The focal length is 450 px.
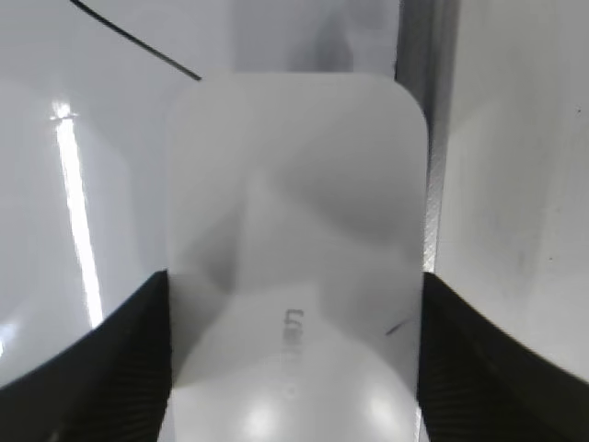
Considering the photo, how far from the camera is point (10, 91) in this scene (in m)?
0.17

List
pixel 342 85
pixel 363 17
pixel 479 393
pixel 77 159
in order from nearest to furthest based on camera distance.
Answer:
pixel 479 393
pixel 342 85
pixel 363 17
pixel 77 159

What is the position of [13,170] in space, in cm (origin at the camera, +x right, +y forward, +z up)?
(-11.4, 18.3, 1.3)

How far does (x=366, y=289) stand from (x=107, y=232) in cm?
12.5

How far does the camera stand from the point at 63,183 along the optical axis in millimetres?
182

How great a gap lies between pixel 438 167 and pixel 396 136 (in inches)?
2.66

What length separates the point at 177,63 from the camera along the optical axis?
0.16 m

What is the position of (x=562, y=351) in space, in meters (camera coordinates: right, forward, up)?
(0.105, 0.180, -0.058)

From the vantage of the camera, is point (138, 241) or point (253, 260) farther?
point (138, 241)

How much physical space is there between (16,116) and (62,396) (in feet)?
0.48

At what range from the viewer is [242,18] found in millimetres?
154

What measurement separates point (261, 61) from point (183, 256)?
82 mm

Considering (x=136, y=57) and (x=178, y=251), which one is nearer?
(x=178, y=251)

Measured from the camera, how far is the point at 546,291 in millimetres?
173

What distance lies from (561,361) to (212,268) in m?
0.15

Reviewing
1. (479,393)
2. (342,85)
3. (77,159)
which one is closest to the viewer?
(479,393)

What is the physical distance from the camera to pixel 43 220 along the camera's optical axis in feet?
0.62

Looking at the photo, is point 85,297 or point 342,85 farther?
point 85,297

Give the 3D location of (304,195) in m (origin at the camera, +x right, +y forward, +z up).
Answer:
(0.002, 0.103, 0.002)

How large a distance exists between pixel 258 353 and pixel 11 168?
13.9 cm

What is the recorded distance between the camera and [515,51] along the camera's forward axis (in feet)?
0.48

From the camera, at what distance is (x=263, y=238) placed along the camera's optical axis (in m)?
0.10

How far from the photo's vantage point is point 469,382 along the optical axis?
0.272 ft
